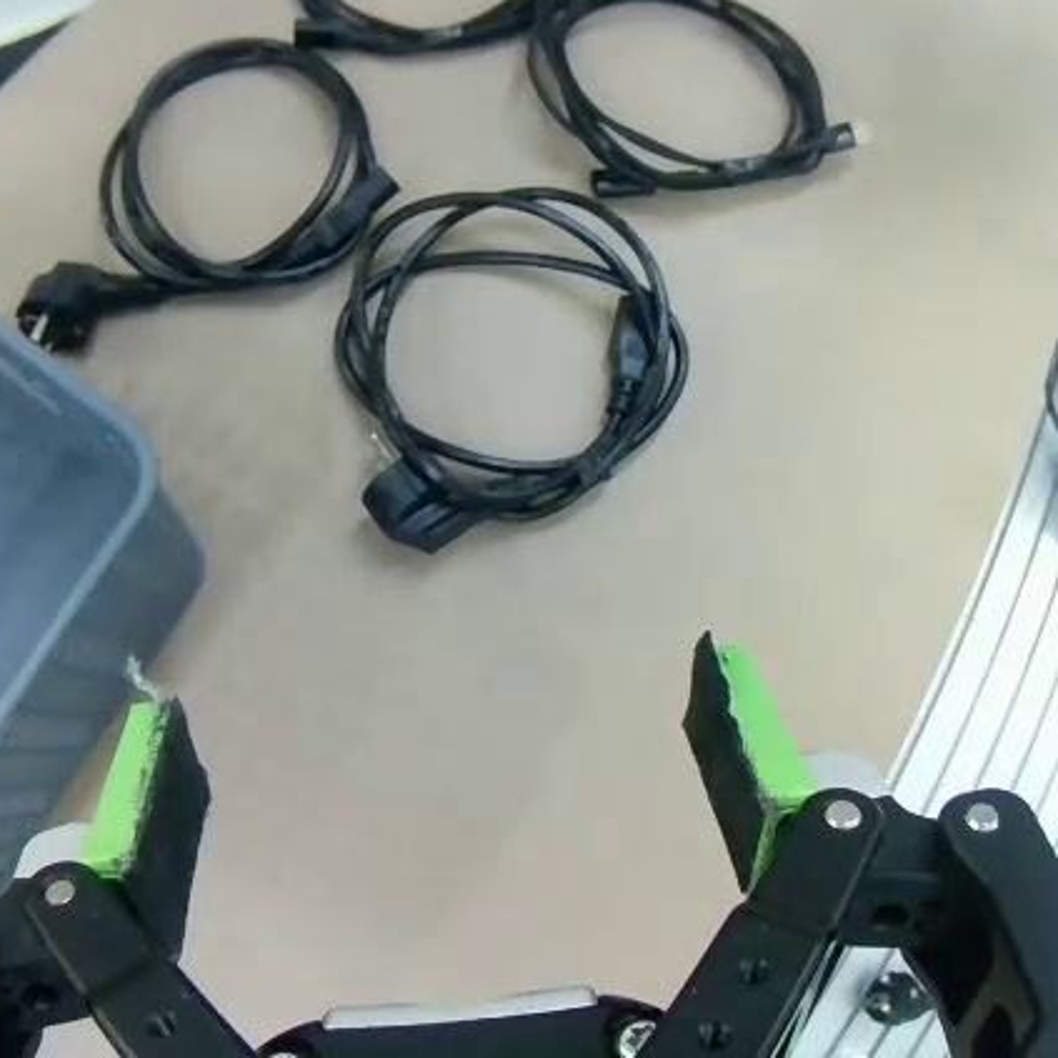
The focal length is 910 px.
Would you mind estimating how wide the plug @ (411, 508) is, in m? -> The plug @ (411, 508) measures 0.029 m across.
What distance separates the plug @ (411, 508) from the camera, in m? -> Looking through the camera, the plug @ (411, 508) is about 0.369 m away.
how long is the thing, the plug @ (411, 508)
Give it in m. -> In the real world, the longest dimension of the plug @ (411, 508) is about 0.042 m.
